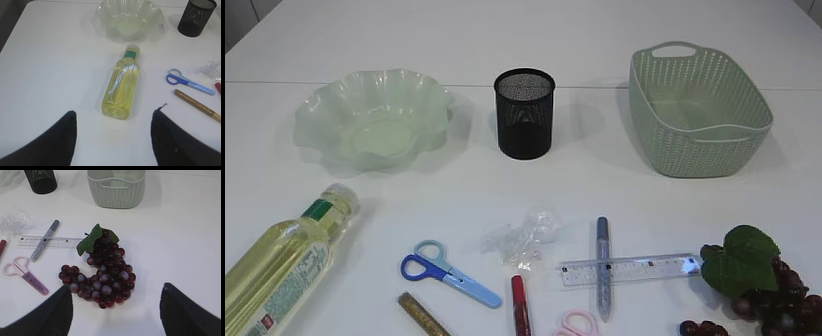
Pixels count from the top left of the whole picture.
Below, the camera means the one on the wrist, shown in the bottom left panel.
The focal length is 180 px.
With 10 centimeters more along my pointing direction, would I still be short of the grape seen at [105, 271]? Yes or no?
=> yes
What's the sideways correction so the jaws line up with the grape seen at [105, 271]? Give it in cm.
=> left 1.6 centimeters
